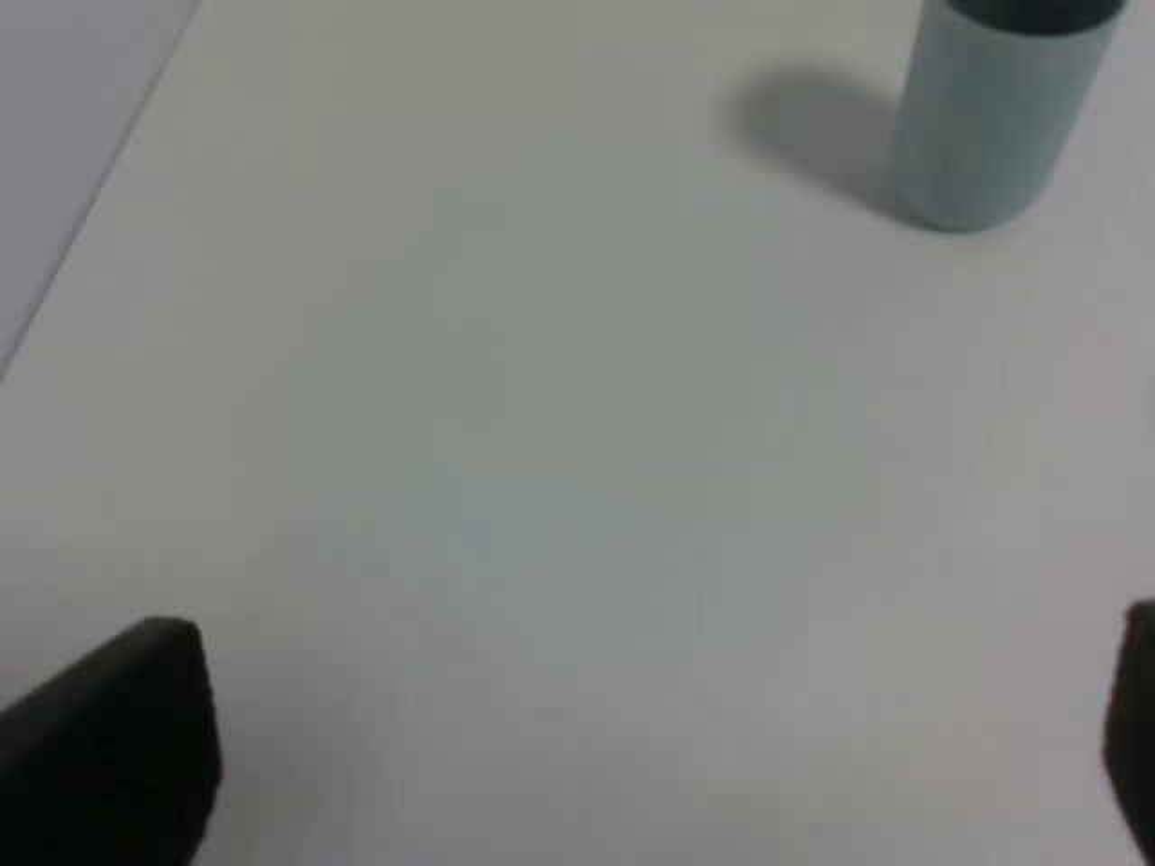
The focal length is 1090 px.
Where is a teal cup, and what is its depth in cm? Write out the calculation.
Pixel: (991, 109)
Opposite edges: (905, 85), (1074, 125)
Size in the image = √((1074 − 905)² + (125 − 85)²) = 174 px
Physical size ≈ 5.9 cm
Depth = focal length × physical size ÷ size in the image = 1090 × 5.9 ÷ 174 = 37.0 cm
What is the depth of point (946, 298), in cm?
41.2
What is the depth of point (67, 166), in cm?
46.5
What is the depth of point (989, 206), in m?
0.413
